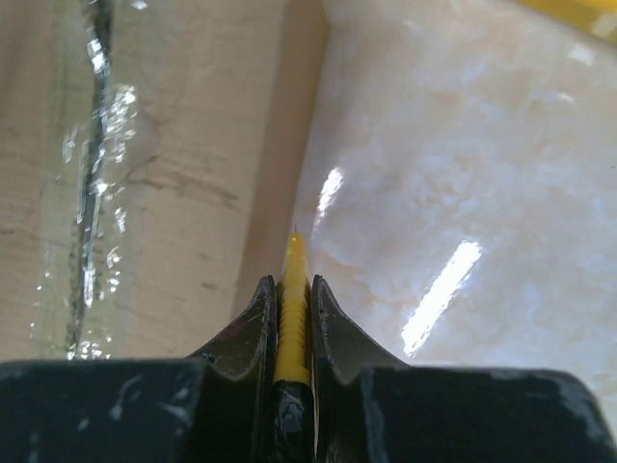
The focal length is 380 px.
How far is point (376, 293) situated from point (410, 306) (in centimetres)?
2.5

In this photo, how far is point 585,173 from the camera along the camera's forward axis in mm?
230

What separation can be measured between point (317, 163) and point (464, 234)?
0.109 metres

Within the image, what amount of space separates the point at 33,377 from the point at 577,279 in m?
0.287

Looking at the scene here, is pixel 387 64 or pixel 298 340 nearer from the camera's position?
pixel 298 340

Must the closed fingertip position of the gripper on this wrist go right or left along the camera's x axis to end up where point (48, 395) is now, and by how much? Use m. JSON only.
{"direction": "left", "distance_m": 0.019}

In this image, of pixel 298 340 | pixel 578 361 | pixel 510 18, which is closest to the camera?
pixel 298 340

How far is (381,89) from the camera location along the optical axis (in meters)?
0.243

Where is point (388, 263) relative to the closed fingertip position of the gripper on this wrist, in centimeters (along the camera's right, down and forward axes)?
(5.9, 0.0, 11.2)

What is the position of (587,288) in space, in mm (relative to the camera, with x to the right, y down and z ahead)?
(180, 35, 240)

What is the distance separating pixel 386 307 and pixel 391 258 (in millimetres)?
35

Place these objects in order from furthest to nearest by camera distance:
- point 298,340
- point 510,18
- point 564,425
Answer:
1. point 510,18
2. point 298,340
3. point 564,425

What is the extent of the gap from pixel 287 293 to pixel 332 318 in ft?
0.095

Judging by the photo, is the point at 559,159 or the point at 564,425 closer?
the point at 564,425

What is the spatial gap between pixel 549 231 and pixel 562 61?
0.103 m

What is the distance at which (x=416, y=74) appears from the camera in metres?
0.238

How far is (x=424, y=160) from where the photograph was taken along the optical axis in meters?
0.246

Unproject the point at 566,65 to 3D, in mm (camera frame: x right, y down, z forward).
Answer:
(154, -101, 222)

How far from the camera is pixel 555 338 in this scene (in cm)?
24.8

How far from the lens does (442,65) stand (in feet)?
0.769

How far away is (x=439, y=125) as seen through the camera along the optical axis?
241 millimetres

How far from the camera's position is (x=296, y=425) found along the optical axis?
8.3 cm

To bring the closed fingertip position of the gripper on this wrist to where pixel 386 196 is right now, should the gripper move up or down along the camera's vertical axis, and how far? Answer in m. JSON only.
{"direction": "up", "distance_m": 0.046}

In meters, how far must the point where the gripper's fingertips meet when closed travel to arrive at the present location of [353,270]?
0.122

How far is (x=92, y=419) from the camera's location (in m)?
0.031

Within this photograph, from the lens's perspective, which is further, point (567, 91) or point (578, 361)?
point (578, 361)

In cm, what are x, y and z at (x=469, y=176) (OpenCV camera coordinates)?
(10.3, -3.8, 24.2)
